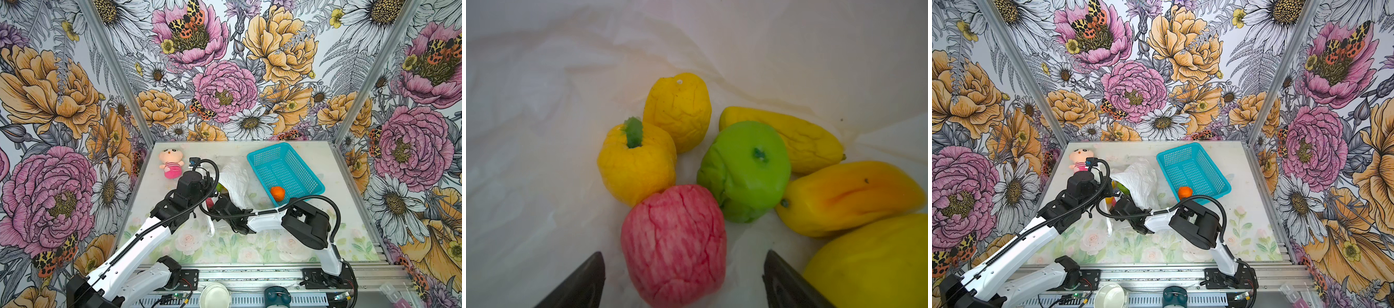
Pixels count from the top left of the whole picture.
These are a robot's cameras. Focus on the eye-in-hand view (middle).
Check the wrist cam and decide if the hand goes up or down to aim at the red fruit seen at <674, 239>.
Up.

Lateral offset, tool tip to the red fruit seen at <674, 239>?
0.6 cm left.

